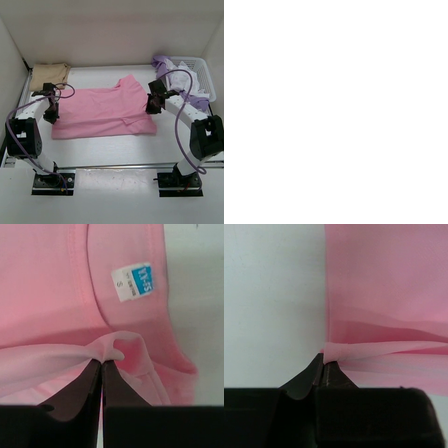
Prompt: Guess how far the spot at 14,245 is from the lens.
a) 326 mm
b) 997 mm
c) 186 mm
d) 570 mm
Response: c

Prompt: Give an estimate of the distance between the white-and-blue size label at 134,282 and the spot at 191,329.
a) 59 mm
b) 42 mm
c) 83 mm
d) 116 mm
Response: a

Prompt: Checking: how far is the white-and-blue size label at 134,282 from my camera right now?
a) 96 mm
b) 188 mm
Response: b

Prompt: How far is the spot at 77,308 from where the picture was taken?
a) 196 mm
b) 111 mm
Response: a

Prompt: distance camera the spot at 191,329
a) 204 mm
b) 123 mm
Response: a

Prompt: How far away does the spot at 80,224 sit from the point where this was shot?
a) 177 mm
b) 385 mm
Response: a

Prompt: How much distance separates the camera from the spot at 61,322?
a) 937 mm
b) 199 mm
c) 2030 mm
d) 432 mm
Response: b

Prompt: depth of the spot at 171,325
a) 642 mm
b) 360 mm
c) 202 mm
Response: c

